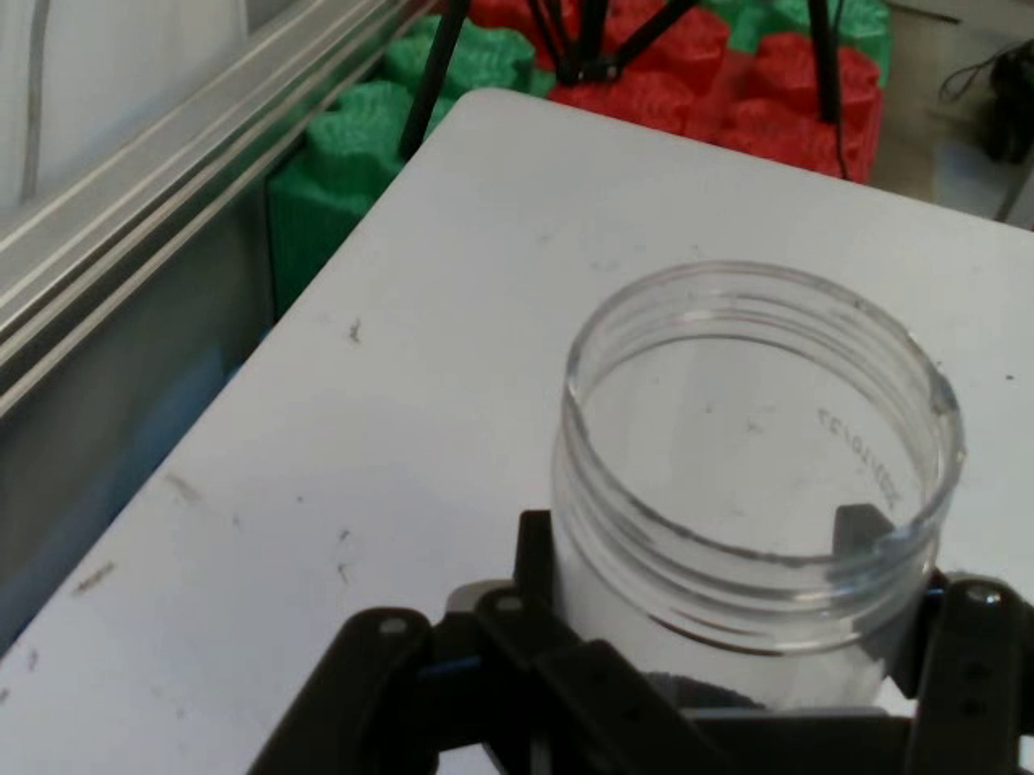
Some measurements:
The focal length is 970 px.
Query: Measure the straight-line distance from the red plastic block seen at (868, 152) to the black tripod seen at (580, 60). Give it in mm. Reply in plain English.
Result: approx 281 millimetres
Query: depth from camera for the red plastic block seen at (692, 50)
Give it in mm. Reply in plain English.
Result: Roughly 920 millimetres.
